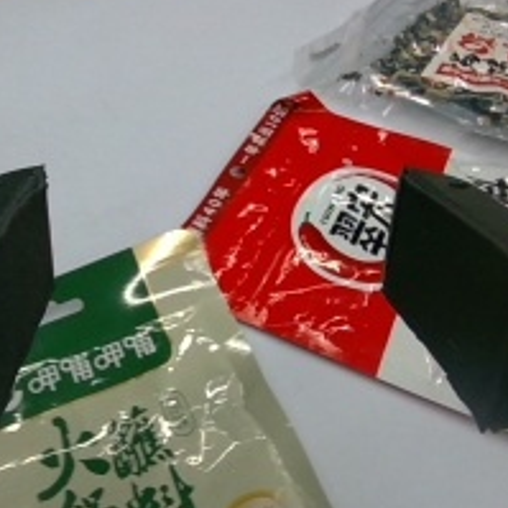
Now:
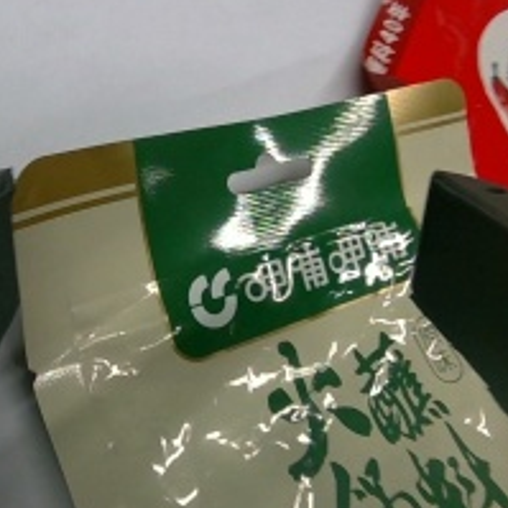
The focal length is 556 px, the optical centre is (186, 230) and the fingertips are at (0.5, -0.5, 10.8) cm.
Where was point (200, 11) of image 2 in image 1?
[76, 219]
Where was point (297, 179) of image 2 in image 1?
[76, 313]
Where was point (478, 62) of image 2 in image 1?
[291, 215]
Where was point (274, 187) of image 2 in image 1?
[60, 319]
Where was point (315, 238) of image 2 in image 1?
[86, 348]
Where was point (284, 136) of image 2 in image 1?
[73, 285]
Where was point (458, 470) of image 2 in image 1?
[165, 493]
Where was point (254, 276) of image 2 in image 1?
[35, 377]
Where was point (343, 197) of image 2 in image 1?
[115, 321]
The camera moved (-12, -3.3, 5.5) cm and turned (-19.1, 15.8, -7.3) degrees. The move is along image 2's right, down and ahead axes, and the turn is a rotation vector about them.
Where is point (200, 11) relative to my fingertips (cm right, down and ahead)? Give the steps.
Match in image 1: (76, 219)
Lens distortion: small
With the camera's turn undone = (76, 219) rotated by (19.1, -15.8, 7.3) degrees = (-98, -16)
Parallax in x = -98 - 200 = -298 px
Pixels from centre = -98 - 186 = -284 px
Depth = (focal length × move right - pixels from centre × move ahead) / parallax = (556 × (-12) - (-284) × 5.5) / (-298) = (-6672 - (-1562)) / (-298) = -5110 / (-298) = 17.1 cm
Right of the camera = (x - centre x) × depth / focal length = (200 - 186) × 17.1 / 556 = 0.4 cm
Down from the camera = (y - centre y) × depth / focal length = (11 - 230) × 17.1 / 556 = -6.7 cm
From the fingertips = (right, down, depth) - fingertips = (0.4, -6.7, 17.1) - (0.5, -0.5, 10.8) = (-0.1, -6.2, 6.3) cm
Between the fingers? no
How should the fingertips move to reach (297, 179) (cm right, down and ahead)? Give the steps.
Match in image 1: (76, 313)
Lens distortion: small
With the camera's turn undone = (76, 313) rotated by (19.1, -15.8, 7.3) degrees = (-99, 97)
Parallax in x = -99 - 297 = -396 px
Pixels from centre = -99 - 186 = -285 px
Depth = (focal length × move right - pixels from centre × move ahead) / parallax = (556 × (-12) - (-285) × 5.5) / (-396) = (-6672 - (-1567.5)) / (-396) = -5104.5 / (-396) = 12.9 cm
Right of the camera = (x - centre x) × depth / focal length = (297 - 186) × 12.9 / 556 = 2.6 cm
Down from the camera = (y - centre y) × depth / focal length = (179 - 230) × 12.9 / 556 = -1.2 cm
From the fingertips = (right, down, depth) - fingertips = (2.6, -1.2, 12.9) - (0.5, -0.5, 10.8) = (2.1, -0.7, 2.1) cm
Between the fingers? no
